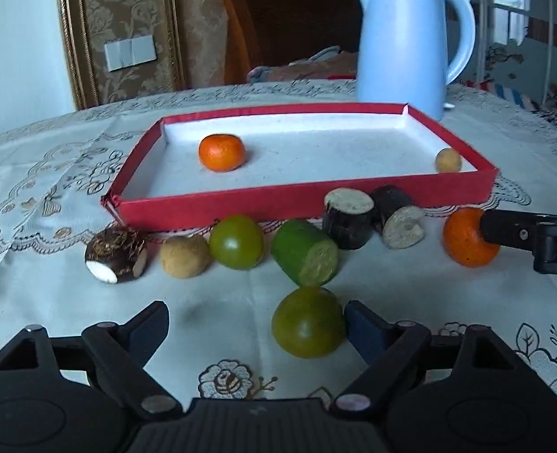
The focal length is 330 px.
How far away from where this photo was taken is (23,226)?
9.32 inches

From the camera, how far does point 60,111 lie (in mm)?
789

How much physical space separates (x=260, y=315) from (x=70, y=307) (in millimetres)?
120

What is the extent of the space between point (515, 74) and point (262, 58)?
2.955 metres

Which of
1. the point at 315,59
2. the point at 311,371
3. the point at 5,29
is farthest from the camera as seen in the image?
the point at 315,59

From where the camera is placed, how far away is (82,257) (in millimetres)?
214

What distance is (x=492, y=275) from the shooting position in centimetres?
18.7

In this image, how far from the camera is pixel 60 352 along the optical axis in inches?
3.12

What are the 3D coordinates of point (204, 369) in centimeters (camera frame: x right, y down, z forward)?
(-3.5, 6.8, 14.5)

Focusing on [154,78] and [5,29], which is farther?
[154,78]

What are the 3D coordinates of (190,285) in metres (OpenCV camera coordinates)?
(-0.053, 0.035, 0.194)

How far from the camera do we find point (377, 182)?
22.8cm

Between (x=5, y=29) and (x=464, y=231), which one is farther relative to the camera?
(x=5, y=29)

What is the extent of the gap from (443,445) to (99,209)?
29.9 centimetres

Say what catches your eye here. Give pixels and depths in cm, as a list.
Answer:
- red tray (305,202): 23.2 cm
- green tomato (307,321): 14.0 cm
- desk (17,179): 33.6 cm
- white kettle (407,37): 39.7 cm
- tan longan-like fruit (185,255): 18.8 cm

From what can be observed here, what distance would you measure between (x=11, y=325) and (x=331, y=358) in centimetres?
19.6

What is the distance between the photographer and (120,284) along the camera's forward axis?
0.192 m

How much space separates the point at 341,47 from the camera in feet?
5.419
